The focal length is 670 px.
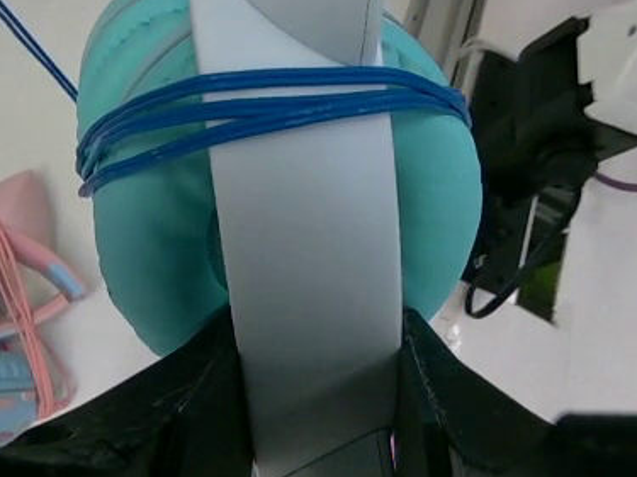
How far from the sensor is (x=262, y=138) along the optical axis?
0.106m

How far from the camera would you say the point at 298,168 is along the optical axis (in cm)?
10.7

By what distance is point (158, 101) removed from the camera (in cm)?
10.8

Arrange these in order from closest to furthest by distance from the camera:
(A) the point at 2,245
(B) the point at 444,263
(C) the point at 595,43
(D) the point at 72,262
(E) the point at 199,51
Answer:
1. (E) the point at 199,51
2. (B) the point at 444,263
3. (A) the point at 2,245
4. (C) the point at 595,43
5. (D) the point at 72,262

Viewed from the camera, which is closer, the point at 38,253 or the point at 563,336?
the point at 38,253

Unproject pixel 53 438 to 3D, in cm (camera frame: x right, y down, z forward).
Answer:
(-2.9, 2.2, 7.3)

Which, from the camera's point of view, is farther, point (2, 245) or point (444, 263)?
point (2, 245)

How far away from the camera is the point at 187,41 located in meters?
0.117

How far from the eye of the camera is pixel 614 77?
0.355 metres

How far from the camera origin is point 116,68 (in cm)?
13.1

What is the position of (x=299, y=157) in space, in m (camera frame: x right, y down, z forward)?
(-0.003, -0.013, 0.106)

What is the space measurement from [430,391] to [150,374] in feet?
0.137

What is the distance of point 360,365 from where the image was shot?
0.384 feet

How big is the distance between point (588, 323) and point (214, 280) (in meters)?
0.461

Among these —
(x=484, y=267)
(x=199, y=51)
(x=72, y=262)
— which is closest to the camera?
(x=199, y=51)

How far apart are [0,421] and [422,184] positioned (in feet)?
0.894

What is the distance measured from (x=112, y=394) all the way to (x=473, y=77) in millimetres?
499

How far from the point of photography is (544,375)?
491 millimetres

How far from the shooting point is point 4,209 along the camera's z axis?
14.15 inches

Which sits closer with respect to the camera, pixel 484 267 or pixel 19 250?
pixel 19 250

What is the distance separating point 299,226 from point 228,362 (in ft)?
0.084

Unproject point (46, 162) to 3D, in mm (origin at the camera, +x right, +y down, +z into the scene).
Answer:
(-165, -47, 415)

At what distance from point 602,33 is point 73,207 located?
1.075ft
